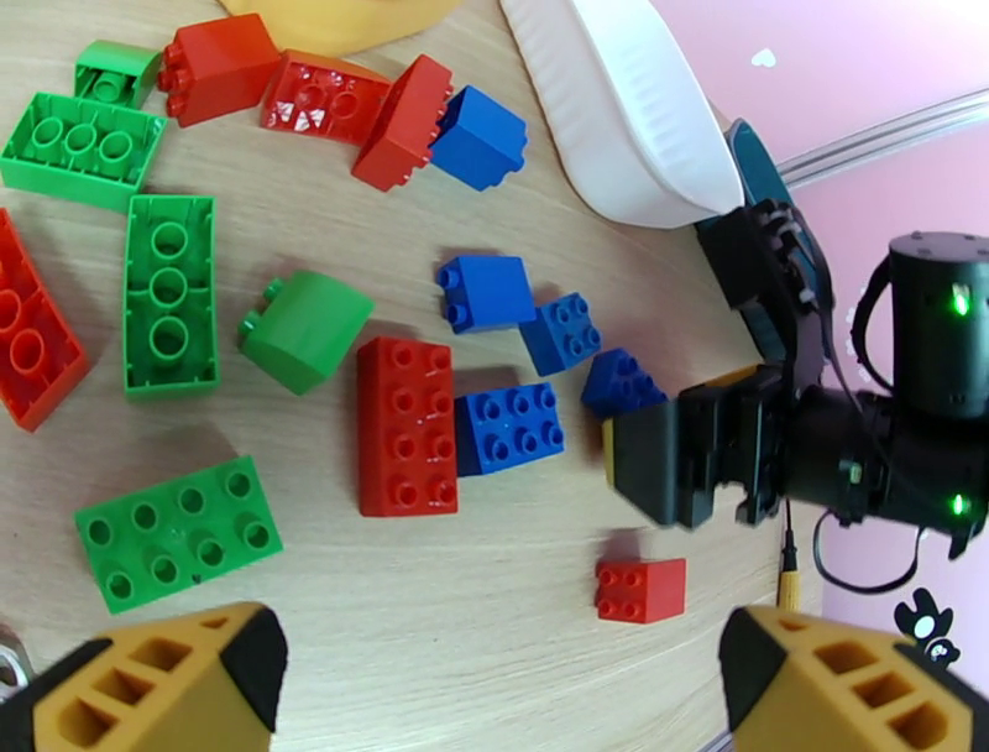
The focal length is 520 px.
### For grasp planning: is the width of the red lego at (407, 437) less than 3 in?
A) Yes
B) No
A

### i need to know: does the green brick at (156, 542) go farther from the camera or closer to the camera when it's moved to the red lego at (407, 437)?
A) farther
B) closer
A

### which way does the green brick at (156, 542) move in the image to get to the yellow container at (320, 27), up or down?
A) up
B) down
A

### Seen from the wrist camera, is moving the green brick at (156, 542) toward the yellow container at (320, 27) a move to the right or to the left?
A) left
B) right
B

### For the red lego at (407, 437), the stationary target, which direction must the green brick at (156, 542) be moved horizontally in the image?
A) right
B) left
A

